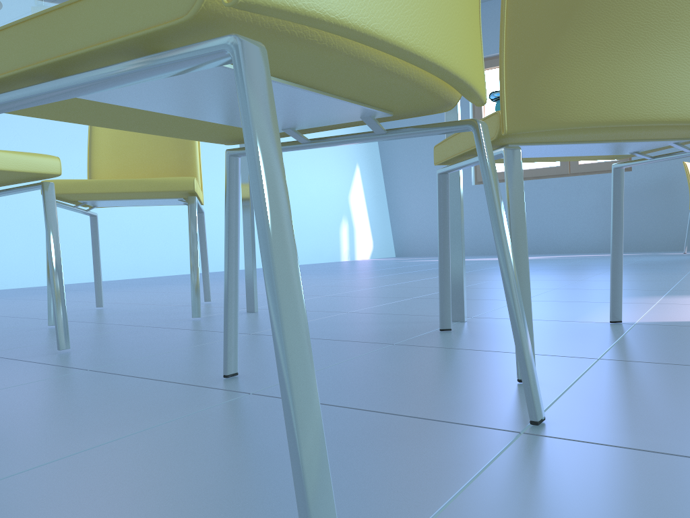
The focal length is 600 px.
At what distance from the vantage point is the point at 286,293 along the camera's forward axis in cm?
33

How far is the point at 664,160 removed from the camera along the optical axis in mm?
1041

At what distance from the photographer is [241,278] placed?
3507 millimetres

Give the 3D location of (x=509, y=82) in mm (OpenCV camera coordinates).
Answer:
(224, -240, 812)

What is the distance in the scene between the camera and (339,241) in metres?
5.76

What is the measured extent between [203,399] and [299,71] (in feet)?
1.48

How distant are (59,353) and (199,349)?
27 centimetres

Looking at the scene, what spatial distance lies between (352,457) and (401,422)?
0.11 m

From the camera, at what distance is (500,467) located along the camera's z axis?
497 millimetres

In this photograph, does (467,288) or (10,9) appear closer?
(10,9)

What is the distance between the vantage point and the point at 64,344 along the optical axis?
45.2 inches

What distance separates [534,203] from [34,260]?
14.1ft

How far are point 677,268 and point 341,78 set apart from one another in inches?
115

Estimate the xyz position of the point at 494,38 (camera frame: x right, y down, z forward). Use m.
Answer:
(1.47, -2.16, 5.87)

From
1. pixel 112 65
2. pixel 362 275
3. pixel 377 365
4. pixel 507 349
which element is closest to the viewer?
pixel 112 65

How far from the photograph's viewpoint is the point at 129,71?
0.39 m

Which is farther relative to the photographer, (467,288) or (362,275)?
(362,275)

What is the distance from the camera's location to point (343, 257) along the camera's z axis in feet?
19.1

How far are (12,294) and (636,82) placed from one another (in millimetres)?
2884

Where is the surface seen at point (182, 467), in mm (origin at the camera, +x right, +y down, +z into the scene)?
(-143, 183, 524)

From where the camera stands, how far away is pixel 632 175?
5257 mm

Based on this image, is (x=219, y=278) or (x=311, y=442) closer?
(x=311, y=442)

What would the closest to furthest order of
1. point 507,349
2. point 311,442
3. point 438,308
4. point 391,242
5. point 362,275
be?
point 311,442 < point 507,349 < point 438,308 < point 362,275 < point 391,242
